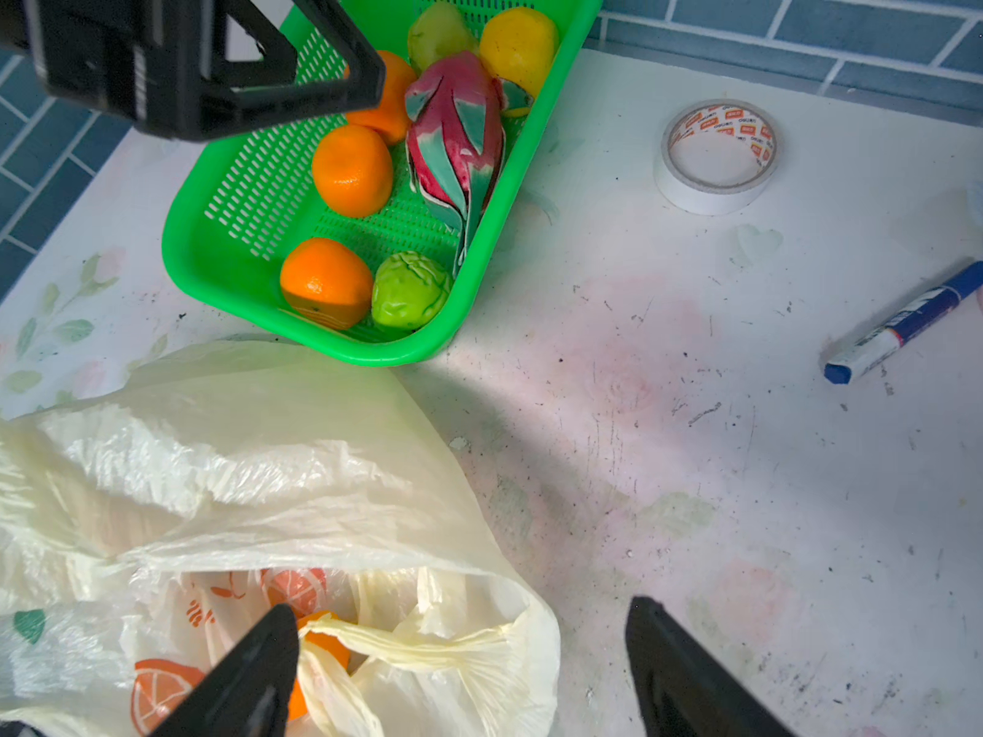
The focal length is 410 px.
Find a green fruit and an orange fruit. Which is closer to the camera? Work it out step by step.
Green fruit: at (411, 287), depth ≈ 30.4 cm
Orange fruit: at (349, 164), depth ≈ 36.9 cm
Compare the depths: 30.4 < 36.9
Closer to the camera: green fruit
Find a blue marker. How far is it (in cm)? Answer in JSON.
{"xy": [939, 300], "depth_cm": 29.0}
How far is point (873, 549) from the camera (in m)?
0.27
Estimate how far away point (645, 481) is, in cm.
30.9
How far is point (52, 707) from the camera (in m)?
0.24
